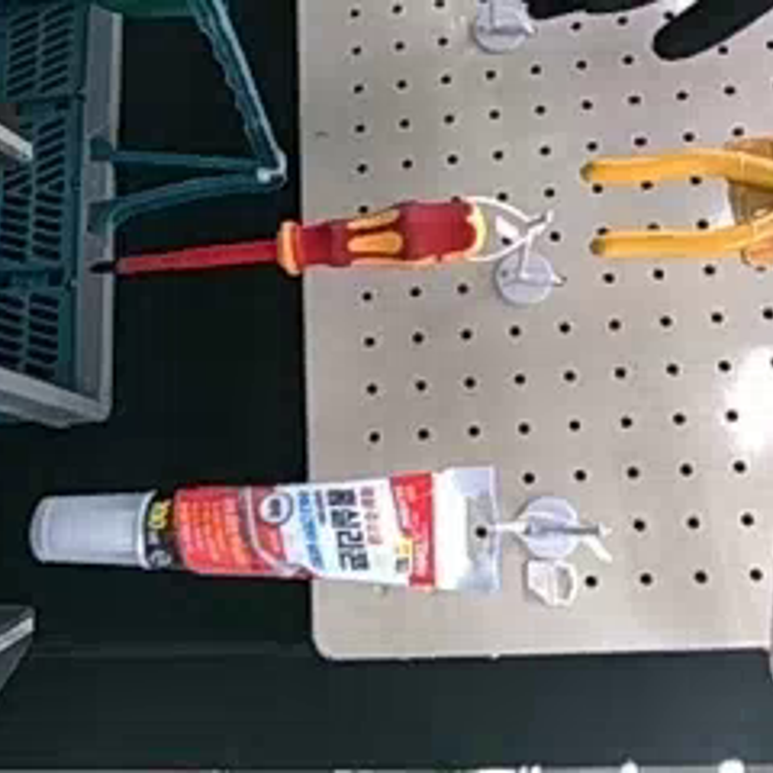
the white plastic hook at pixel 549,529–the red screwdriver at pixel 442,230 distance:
17.7 cm.
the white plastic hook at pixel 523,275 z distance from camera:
42.0 cm.
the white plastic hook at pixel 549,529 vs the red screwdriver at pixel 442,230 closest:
The red screwdriver.
